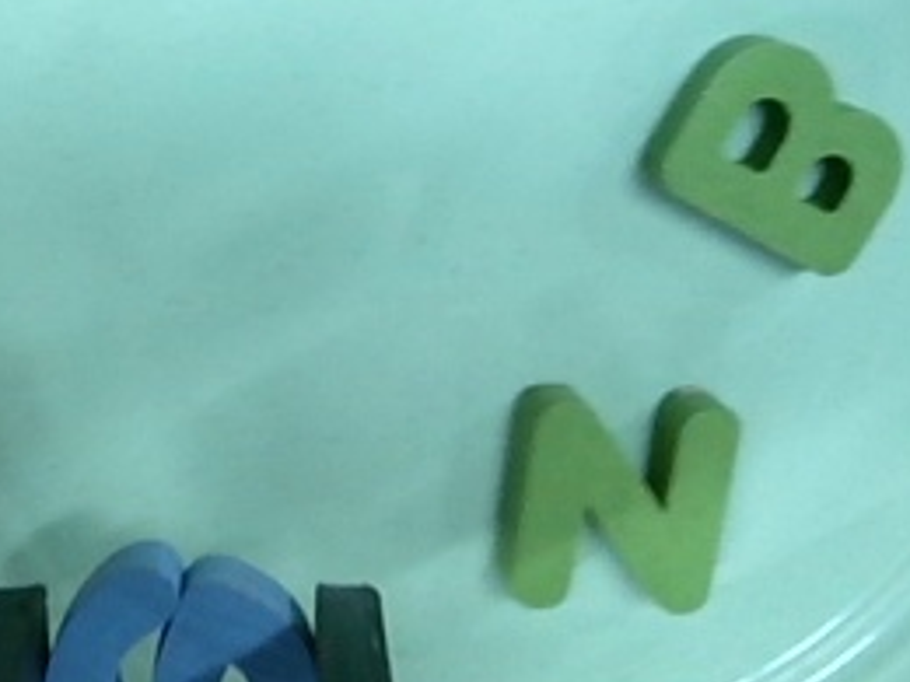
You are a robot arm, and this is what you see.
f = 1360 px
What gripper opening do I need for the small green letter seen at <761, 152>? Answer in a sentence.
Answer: A grasp on the small green letter seen at <761, 152> requires a jaw opening of about 3 cm.
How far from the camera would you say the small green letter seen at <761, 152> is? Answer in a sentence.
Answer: From the lens, the small green letter seen at <761, 152> is about 18 cm away.
